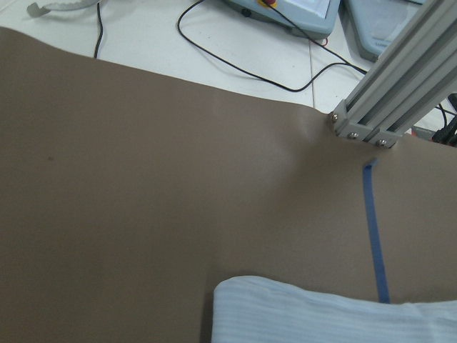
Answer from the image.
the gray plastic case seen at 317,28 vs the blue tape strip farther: the gray plastic case
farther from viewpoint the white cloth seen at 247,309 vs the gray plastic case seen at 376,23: the gray plastic case
